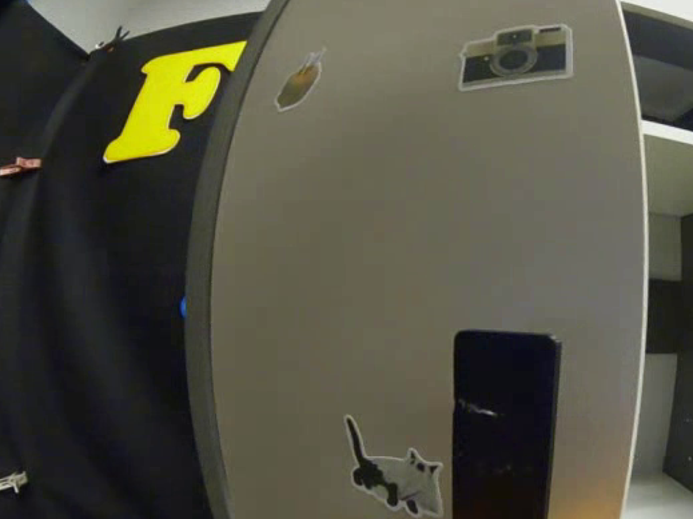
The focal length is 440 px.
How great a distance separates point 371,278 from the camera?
5.76 inches

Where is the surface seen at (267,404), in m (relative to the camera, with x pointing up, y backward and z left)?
(-0.065, -0.167, 0.036)

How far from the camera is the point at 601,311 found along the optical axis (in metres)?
0.103

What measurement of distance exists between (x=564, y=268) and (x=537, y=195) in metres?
0.027

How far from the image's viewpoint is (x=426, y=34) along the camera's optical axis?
153 mm

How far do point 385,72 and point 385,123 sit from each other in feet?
0.094

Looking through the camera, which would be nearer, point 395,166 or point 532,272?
point 532,272

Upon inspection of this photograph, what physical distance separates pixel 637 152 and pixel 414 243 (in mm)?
78

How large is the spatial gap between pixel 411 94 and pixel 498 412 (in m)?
0.130

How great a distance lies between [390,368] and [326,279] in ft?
0.142

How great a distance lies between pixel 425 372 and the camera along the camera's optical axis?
0.140 m

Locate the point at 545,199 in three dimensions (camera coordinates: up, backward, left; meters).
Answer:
(0.022, -0.117, -0.057)

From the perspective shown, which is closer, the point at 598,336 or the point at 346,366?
the point at 598,336

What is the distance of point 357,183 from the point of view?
156 mm

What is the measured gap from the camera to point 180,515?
221mm

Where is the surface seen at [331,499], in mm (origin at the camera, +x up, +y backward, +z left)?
(-108, -149, 13)

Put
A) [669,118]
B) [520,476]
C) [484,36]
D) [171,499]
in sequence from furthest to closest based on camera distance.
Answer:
[669,118], [171,499], [484,36], [520,476]

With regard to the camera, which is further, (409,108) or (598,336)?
(409,108)

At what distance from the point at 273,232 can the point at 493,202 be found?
8.9cm

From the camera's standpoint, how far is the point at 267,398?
6.58 inches

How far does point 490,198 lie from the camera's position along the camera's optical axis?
127 millimetres

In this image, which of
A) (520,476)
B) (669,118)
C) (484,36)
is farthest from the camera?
(669,118)

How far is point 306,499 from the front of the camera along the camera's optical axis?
15.5cm
